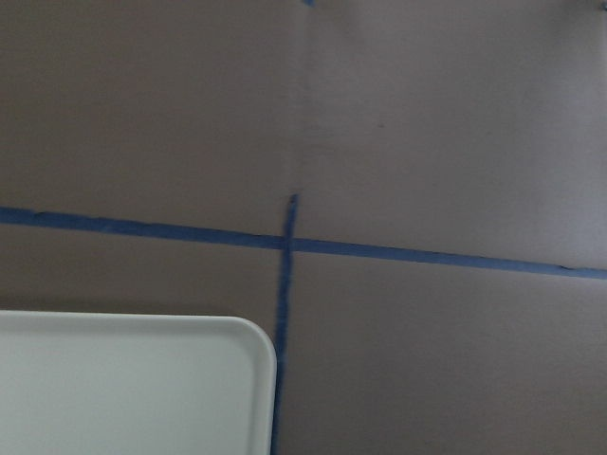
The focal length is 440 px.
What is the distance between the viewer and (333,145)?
36.3 cm

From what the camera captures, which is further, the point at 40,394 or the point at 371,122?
the point at 371,122

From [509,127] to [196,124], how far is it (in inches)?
12.29

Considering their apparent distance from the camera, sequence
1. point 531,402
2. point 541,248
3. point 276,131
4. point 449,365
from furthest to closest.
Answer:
point 541,248
point 531,402
point 449,365
point 276,131

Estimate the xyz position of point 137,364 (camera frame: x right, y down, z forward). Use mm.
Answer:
(-105, 85, 278)

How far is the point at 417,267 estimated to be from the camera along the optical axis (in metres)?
0.37

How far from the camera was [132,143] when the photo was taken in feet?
0.99

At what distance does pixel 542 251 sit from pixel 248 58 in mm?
330

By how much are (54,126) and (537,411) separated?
1.483ft

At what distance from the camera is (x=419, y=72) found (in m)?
0.41

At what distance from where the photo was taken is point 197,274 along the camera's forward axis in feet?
1.00

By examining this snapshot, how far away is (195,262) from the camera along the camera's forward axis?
0.30 meters

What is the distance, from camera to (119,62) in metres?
0.31

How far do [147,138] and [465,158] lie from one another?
0.925ft

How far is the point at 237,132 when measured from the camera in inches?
13.09

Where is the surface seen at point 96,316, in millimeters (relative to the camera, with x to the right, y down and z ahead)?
(-126, 53, 268)

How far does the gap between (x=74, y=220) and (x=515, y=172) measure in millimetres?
392

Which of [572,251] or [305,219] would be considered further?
[572,251]

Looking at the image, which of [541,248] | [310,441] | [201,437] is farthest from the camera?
[541,248]

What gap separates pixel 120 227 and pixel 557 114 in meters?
0.45

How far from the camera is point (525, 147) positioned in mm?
449

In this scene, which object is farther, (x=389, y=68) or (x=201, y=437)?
(x=389, y=68)

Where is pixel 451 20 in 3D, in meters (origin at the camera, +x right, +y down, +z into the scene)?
(0.148, -0.210, 0.440)
